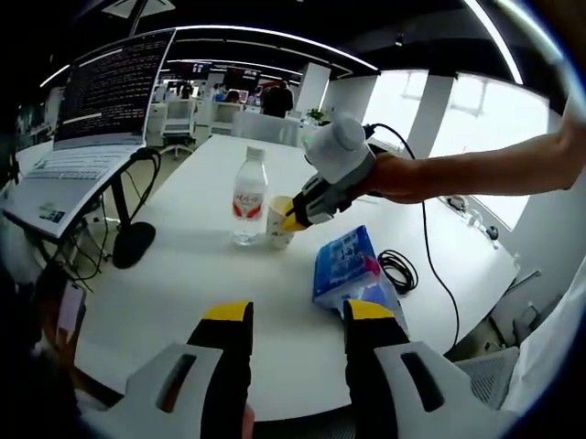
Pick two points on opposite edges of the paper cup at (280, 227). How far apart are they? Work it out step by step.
Actual span ≈ 9.6 cm
Endpoints: (280, 196), (280, 249)
Span in pixels = 249 - 196 = 53 px
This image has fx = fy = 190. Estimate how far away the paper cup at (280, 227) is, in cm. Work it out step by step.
Distance from the camera = focal length * actual span / span in pixels = 190 * 9.6 / 53 = 34.4 cm
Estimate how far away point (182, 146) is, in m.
2.415
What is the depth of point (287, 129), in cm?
111.9
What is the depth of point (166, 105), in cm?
190.9
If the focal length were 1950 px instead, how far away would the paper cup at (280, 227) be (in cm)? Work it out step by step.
Distance from the camera = focal length * actual span / span in pixels = 1950 * 9.6 / 53 = 353.2 cm
